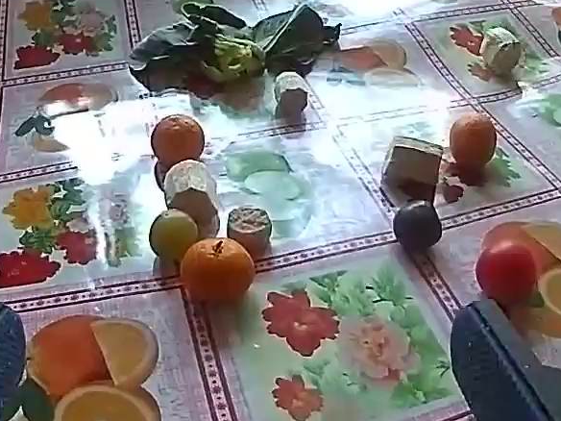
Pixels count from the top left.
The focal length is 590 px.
Going by the photo, to move the red tomato located at (x=506, y=270) to where the mandarin orange located at (x=218, y=272) is, would you go right or left?

Left.

Is the mandarin orange located at (x=218, y=272) too wide relative to a 2 cm gripper opening? Return a boolean.

True

